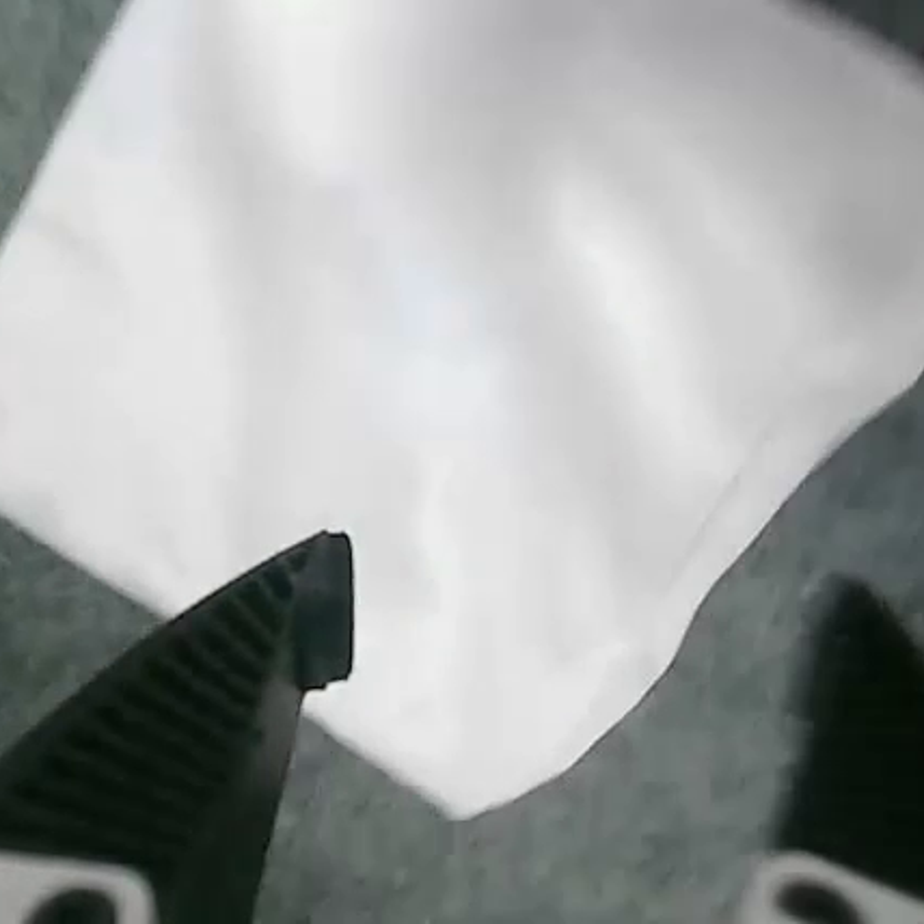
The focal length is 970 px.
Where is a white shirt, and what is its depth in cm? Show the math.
Position in the image: (467, 301)
Edges: (106, 42), (787, 496)
Span in pixels = sqrt((787 - 106)**2 + (496 - 42)**2) = 818 px
Physical span ~ 16.0 cm
Distance from the camera = focal length * physical span / span in pixels = 970 * 16.0 / 818 = 19.0 cm
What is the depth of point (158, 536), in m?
0.21
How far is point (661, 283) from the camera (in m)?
0.19
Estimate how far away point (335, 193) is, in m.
0.19
